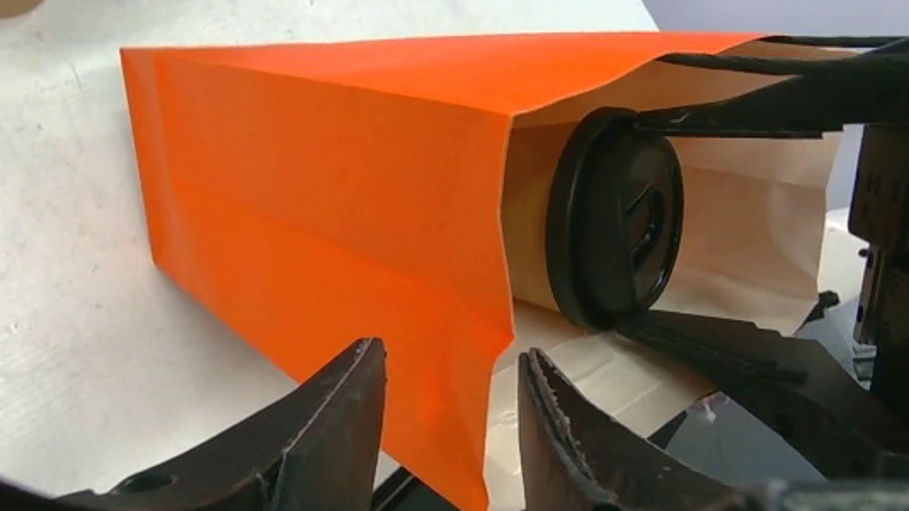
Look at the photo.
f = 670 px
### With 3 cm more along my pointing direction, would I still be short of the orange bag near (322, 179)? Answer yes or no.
yes

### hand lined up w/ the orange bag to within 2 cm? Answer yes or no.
no

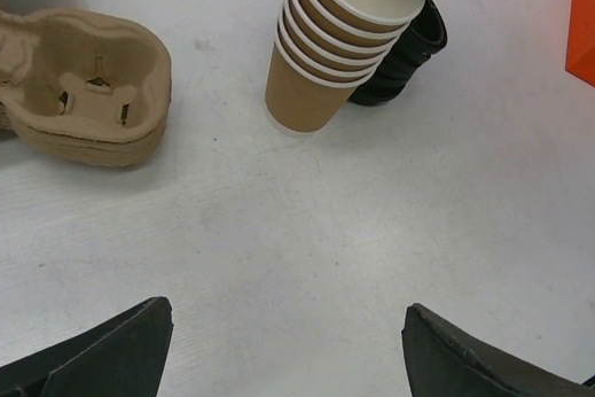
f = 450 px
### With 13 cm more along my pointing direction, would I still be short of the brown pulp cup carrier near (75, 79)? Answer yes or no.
yes

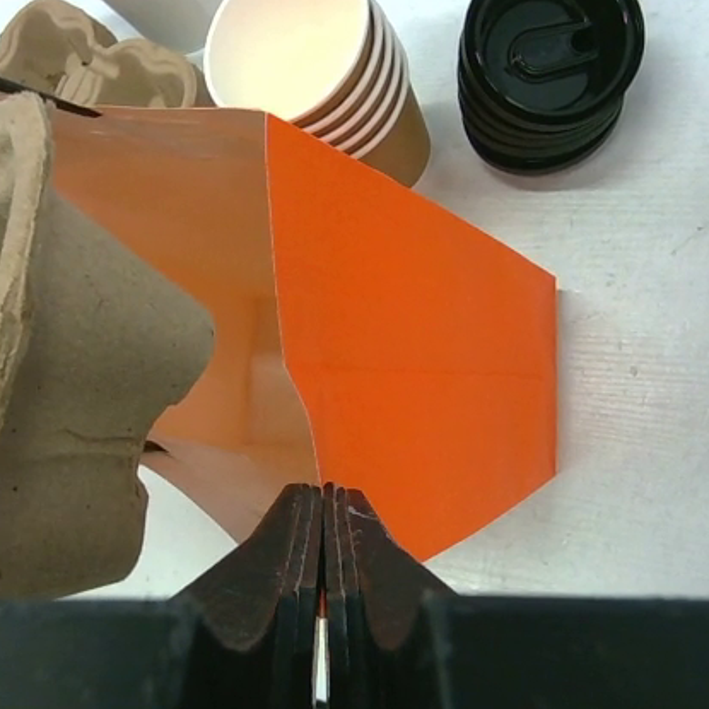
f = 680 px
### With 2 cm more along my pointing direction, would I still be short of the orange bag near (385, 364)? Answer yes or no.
yes

